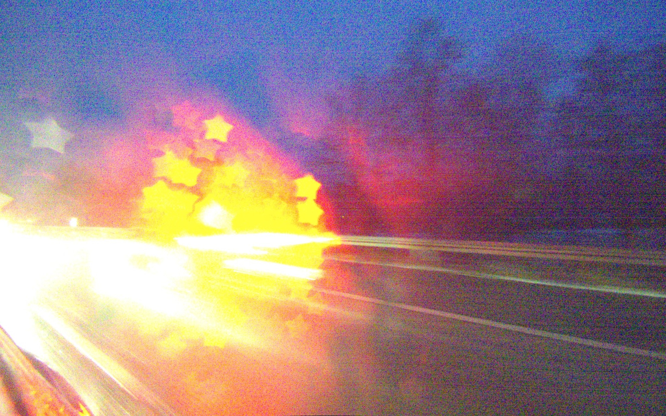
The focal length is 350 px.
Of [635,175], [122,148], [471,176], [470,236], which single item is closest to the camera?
[122,148]

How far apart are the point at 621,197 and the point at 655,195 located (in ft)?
6.79

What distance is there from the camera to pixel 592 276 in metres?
7.16

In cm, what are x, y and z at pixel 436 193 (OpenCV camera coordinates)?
(836, -101, 2667)

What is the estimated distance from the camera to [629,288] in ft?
20.7

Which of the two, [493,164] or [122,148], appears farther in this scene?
[493,164]

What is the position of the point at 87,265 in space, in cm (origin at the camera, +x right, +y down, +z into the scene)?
(-706, 168, 1019)

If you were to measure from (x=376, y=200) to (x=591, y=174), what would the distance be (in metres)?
21.7

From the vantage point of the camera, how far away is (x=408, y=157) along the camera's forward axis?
986 inches

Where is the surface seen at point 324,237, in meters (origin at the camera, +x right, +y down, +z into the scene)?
(-0.04, 0.32, 3.68)

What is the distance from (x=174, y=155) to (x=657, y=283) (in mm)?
64465

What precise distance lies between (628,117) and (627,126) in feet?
7.02

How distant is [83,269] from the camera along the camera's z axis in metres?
9.28

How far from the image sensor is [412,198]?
25857 mm

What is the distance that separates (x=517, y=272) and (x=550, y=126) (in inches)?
1271

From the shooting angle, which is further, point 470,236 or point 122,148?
point 470,236

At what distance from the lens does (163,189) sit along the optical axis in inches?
2168

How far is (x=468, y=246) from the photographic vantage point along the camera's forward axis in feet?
28.4

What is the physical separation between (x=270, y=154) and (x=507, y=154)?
25121mm

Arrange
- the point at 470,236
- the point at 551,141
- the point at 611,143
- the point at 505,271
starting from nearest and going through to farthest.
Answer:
the point at 505,271 → the point at 470,236 → the point at 611,143 → the point at 551,141

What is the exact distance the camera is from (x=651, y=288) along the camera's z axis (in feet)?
20.2

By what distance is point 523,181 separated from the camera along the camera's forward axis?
82.8ft

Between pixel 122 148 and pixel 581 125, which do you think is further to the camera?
pixel 581 125
